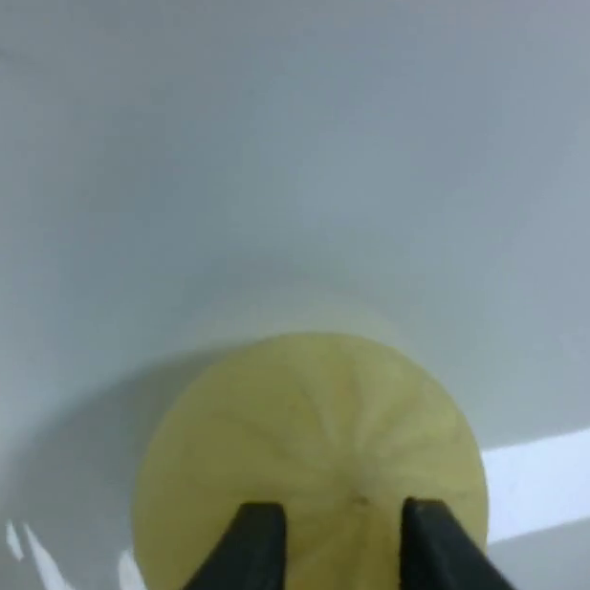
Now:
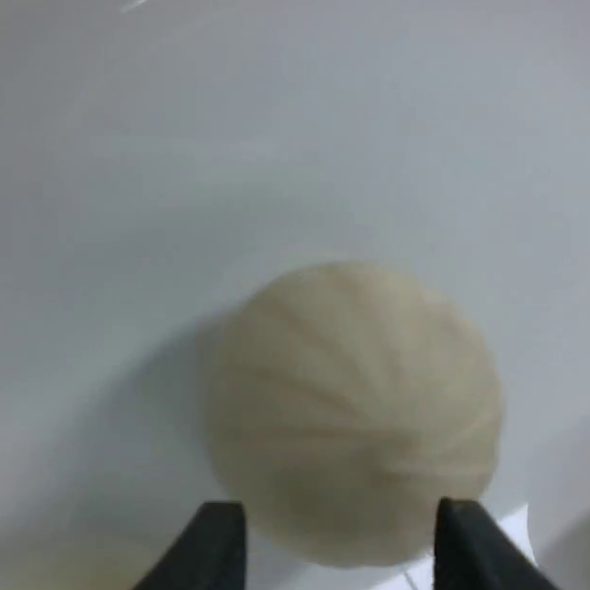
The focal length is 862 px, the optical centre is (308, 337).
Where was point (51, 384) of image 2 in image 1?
[337, 99]
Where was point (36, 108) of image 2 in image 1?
out of view
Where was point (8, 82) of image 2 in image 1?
out of view
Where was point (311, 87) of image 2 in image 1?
out of view
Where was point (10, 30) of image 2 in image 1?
out of view
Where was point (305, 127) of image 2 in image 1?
out of view
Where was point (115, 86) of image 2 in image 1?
out of view
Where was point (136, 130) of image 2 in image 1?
out of view
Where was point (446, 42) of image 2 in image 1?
out of view
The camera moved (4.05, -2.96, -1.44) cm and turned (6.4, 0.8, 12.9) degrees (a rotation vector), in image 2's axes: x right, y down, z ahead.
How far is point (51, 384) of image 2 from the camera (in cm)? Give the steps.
Match in image 1: (337, 99)
Lens distortion: small
Corrected for the turn = (337, 99) rotated by (-6.4, -0.8, -12.9) degrees = (283, 200)
Parallax in x = 283 - 51 = 232 px
Pixels from centre = 283 - 308 = -25 px
Depth = (focal length × move right - pixels from centre × move ahead) / parallax = (862 × 4.05 - (-25) × (-1.44)) / 232 = (3491.1 - 36) / 232 = 3455.1 / 232 = 14.9 cm
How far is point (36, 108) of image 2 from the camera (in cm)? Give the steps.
Match in image 1: out of view, so can't triangulate
Estimated depth ≈ 14.3 cm
